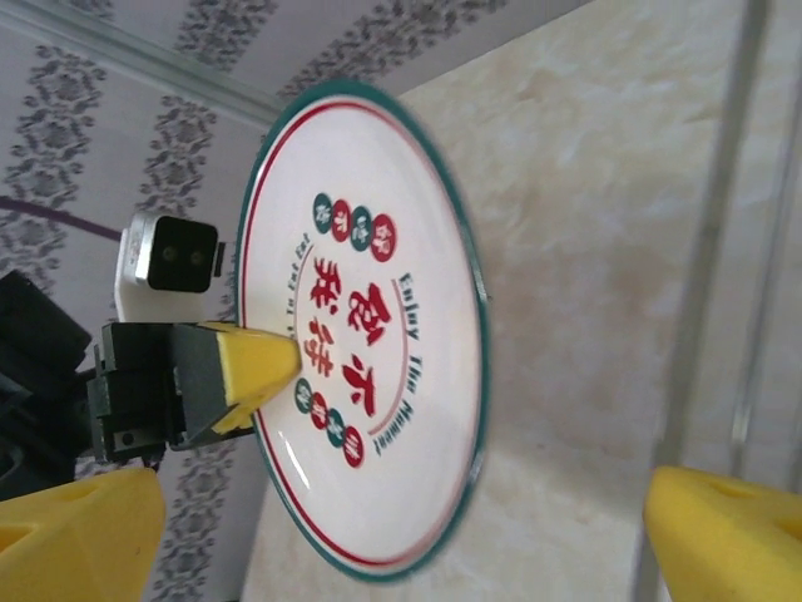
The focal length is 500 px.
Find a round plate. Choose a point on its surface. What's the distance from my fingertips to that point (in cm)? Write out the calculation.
Where the fingertips would meet: pixel (404, 492), depth ≈ 9.3 cm
Round plate: pixel (357, 264), depth ≈ 18.3 cm
Forward = object depth − fingertip depth = 18.3 − 9.3 = 9.0 cm
Right of the fingertips ≈ -1.7 cm
Down from the fingertips ≈ -5.1 cm
Straight-line distance = √(forward² + right² + down²) = √(9.0² + (-1.7)² + (-5.1)²) = 10.5 cm
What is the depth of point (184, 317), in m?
0.285
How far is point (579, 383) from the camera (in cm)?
30.7
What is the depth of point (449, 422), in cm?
13.8
